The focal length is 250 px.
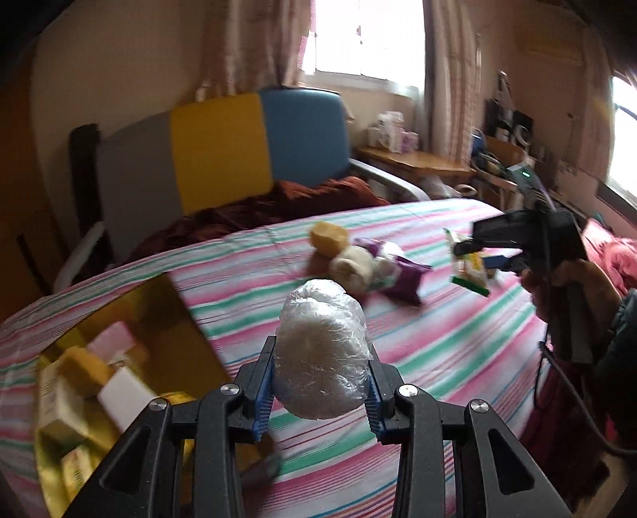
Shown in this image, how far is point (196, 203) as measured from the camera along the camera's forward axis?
33.75 inches

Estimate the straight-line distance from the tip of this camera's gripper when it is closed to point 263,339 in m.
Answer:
0.160

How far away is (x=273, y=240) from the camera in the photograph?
45.8 centimetres

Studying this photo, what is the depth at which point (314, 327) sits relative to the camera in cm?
9.7

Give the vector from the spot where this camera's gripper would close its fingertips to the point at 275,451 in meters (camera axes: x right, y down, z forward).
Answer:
(-0.029, 0.087, 0.009)

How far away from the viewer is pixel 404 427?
6.5 centimetres

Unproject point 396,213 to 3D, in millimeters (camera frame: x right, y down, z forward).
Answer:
(197, -162, 567)

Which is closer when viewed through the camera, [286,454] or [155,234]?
[286,454]

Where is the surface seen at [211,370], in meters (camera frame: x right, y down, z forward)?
(-0.117, 0.101, 0.240)

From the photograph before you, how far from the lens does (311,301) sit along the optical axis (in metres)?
0.109

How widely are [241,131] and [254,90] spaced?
0.290 meters

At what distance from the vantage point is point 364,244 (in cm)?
39.9

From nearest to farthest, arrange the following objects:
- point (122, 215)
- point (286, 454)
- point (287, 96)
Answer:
point (286, 454), point (122, 215), point (287, 96)

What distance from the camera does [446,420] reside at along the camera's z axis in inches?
2.53

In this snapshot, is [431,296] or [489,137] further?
[489,137]

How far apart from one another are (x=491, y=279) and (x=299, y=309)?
417 mm

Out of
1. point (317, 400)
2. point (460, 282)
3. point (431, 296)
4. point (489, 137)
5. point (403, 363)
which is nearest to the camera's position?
point (317, 400)

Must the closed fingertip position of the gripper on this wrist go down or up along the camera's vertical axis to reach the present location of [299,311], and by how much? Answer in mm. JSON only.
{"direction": "up", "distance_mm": 21}

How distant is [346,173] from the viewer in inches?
40.87

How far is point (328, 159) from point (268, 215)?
43.6 cm

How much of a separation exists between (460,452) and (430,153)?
1.770 meters

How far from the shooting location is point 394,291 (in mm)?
336

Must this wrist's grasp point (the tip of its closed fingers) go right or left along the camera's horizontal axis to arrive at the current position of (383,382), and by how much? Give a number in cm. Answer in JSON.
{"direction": "right", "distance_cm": 2.5}

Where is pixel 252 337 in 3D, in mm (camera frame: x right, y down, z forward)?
(-77, 69, 277)

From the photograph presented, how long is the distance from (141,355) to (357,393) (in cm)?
29.5

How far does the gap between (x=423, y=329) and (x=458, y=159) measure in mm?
1624

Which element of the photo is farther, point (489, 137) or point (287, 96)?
point (489, 137)
